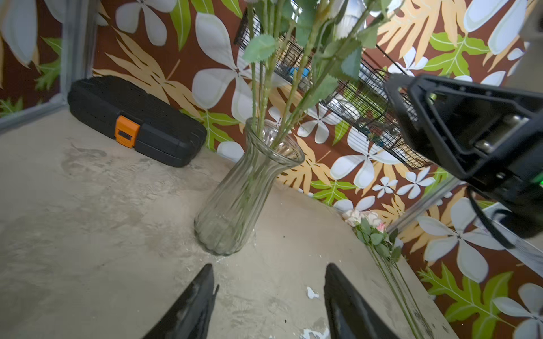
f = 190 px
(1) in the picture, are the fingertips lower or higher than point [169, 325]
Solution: Higher.
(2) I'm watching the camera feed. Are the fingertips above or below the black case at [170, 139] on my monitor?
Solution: Below.
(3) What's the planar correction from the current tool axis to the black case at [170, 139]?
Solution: 8.0 inches to the left and 1.6 inches down.
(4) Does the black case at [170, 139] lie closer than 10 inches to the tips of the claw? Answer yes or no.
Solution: No.
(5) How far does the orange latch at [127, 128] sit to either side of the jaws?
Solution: 10.9 inches to the left.
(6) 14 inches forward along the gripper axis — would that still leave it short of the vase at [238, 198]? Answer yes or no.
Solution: No.
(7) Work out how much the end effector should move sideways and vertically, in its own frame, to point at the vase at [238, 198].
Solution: 1.8 inches to the left and 3.0 inches down.
